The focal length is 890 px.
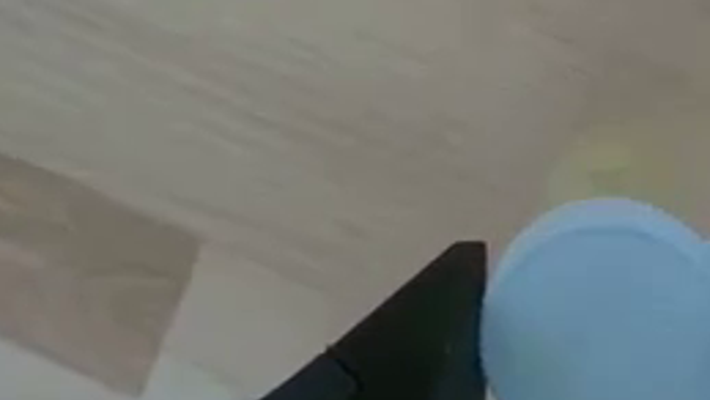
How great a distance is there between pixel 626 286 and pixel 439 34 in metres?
0.081

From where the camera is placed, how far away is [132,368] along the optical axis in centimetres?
23.3

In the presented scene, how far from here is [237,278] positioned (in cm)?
22.2

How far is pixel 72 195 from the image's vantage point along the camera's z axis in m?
0.221

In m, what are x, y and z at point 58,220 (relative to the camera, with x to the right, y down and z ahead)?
(-0.068, 0.004, 0.224)

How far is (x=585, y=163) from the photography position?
0.513 feet

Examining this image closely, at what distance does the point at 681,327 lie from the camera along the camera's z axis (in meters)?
0.083

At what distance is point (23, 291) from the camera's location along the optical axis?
231mm

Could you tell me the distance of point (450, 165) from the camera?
0.161 metres

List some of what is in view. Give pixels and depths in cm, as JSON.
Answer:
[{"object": "white-capped bottle", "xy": [609, 327], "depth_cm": 8.4}]

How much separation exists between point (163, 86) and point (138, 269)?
7.1 centimetres

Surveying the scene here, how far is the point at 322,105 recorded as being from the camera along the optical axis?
6.38 inches

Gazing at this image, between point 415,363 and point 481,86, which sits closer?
point 415,363

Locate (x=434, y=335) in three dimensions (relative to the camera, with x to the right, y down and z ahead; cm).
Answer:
(0.7, 1.2, 7.9)

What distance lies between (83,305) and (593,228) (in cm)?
17.2

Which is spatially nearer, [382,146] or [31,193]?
[382,146]

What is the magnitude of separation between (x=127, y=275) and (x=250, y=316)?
0.031 m

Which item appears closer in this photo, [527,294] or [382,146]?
[527,294]
